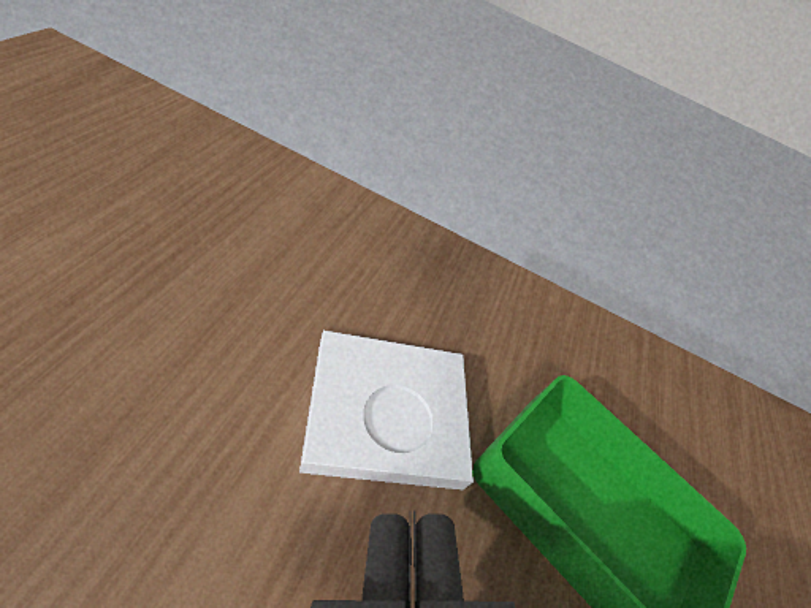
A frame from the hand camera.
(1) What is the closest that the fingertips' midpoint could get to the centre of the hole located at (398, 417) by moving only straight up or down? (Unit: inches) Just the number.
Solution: 1.9
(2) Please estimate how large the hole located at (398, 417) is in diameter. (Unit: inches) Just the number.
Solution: 1.3
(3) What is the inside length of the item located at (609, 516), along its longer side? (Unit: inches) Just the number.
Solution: 3.9
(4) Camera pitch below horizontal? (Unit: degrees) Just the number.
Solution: 48
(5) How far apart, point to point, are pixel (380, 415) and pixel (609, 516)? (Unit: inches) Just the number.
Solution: 4.6
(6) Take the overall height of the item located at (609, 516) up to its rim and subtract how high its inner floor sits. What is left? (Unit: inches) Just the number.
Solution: 1.0
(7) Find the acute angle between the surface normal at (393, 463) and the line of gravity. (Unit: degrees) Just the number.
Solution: 2
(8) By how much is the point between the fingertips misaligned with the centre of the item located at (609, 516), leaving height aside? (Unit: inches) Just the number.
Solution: 3.9
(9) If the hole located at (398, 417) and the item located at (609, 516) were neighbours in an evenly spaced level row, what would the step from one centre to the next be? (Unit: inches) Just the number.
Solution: 4.0
